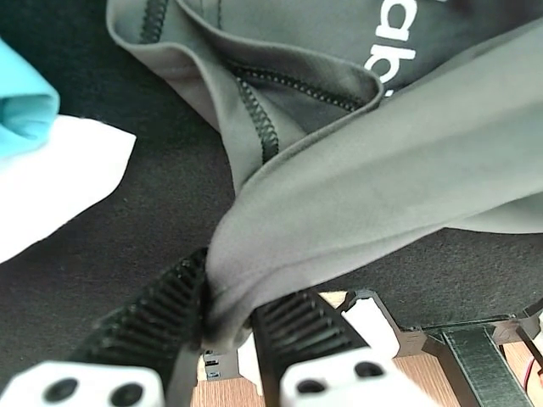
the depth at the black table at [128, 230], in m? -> 0.190 meters
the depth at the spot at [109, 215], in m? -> 0.185 meters
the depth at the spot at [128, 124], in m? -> 0.162 meters
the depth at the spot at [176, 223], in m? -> 0.191 meters
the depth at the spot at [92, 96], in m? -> 0.155 meters
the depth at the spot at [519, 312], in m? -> 0.254 meters
